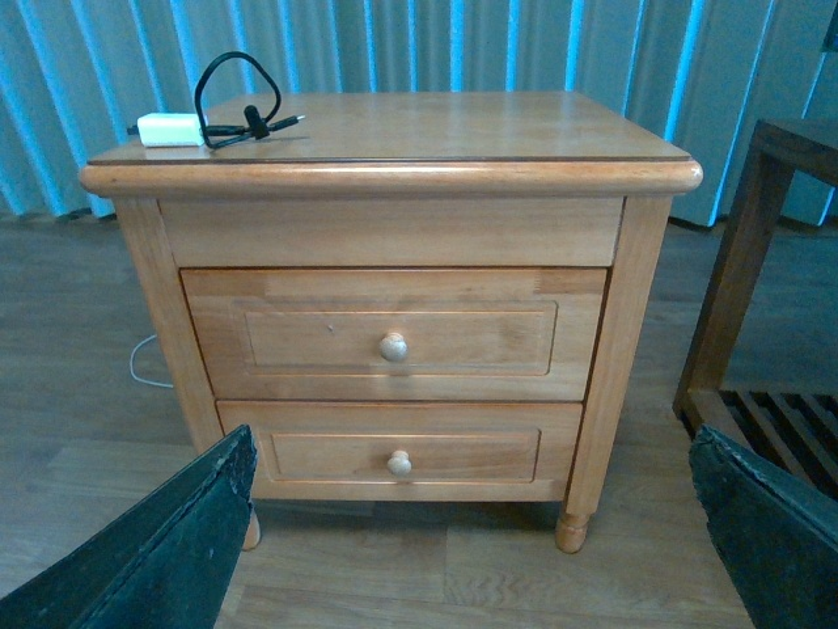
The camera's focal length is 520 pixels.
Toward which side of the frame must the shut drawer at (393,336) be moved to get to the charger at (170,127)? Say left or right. Left.
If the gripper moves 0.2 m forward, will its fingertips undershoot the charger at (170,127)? Yes.
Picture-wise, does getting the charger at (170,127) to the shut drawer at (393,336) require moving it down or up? Down.
